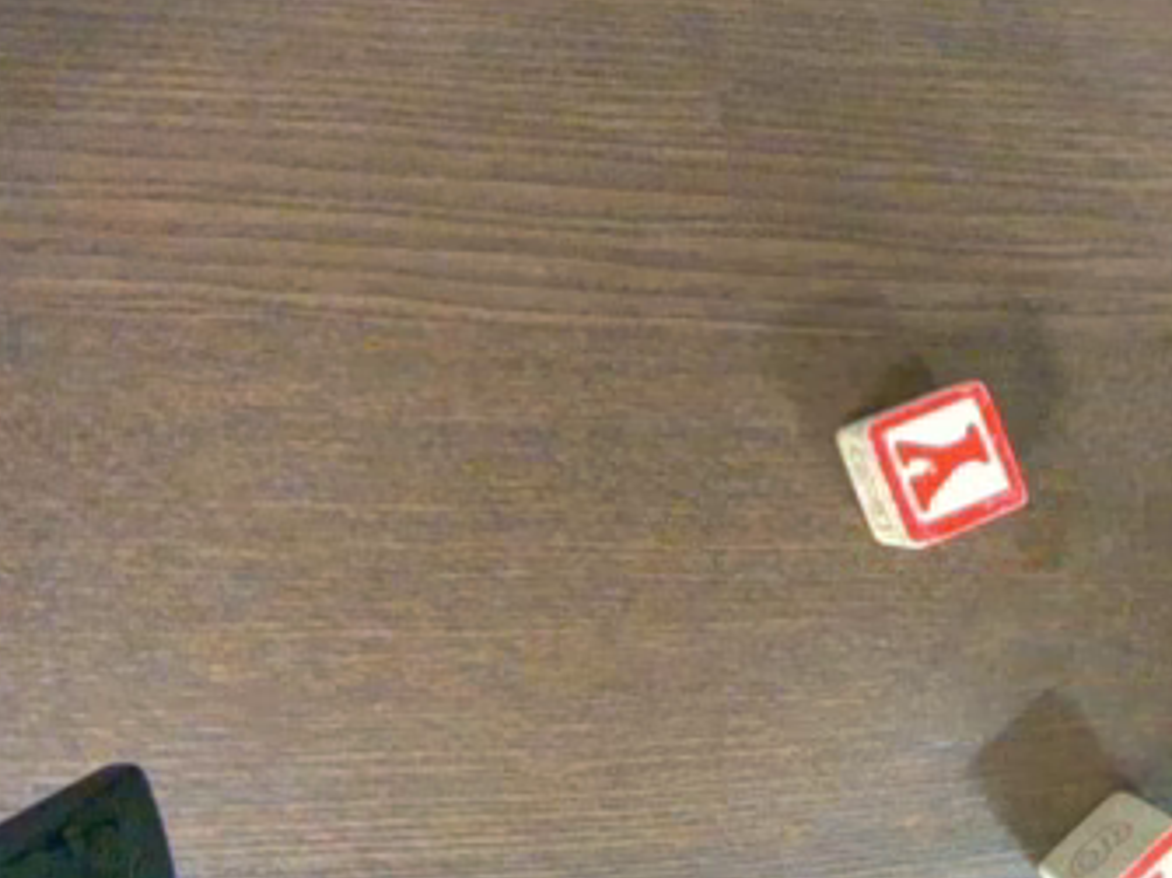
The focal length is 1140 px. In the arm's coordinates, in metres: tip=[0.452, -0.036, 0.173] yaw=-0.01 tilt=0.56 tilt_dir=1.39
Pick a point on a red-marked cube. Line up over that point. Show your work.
Red-marked cube: pixel (925, 452)
Spot straight below the gripper: (649, 638)
Error right in the picture ≈ 0.059 m
Error up in the picture ≈ 0.044 m
Picture right, in the arm's axes = (cos(yaw), sin(yaw)) = (cos(-0.01), sin(-0.01)) = (1.000, -0.010)
Picture up, in the arm's axes = (-sin(yaw), cos(yaw)) = (0.010, 1.000)
Move = error right × picture right + error up × picture up = 0.059 × (1.000, -0.010) + 0.044 × (0.010, 1.000) = (0.059, 0.043) m
Goal = tip + move = (0.452, -0.036) + (0.059, 0.043) = (0.511, 0.007) m
Distance to move = √(0.059² + 0.043²) = 0.073 m
Lined up before the move (within 0.02 m)? 0.073 ≥ 0.02, so no
